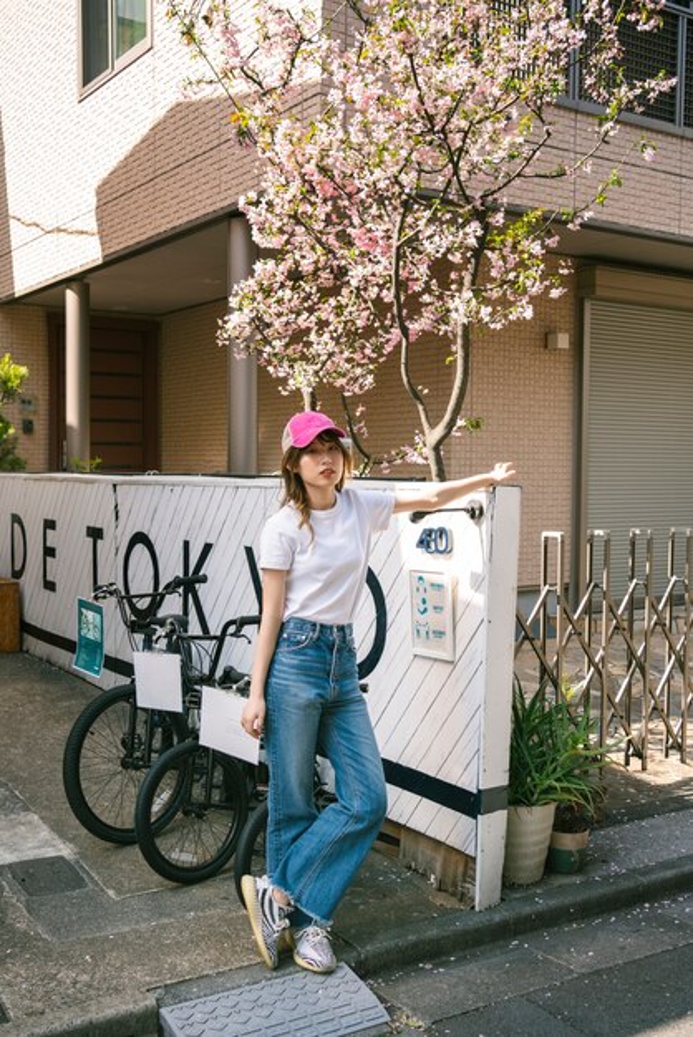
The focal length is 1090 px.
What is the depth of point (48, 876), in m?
4.68
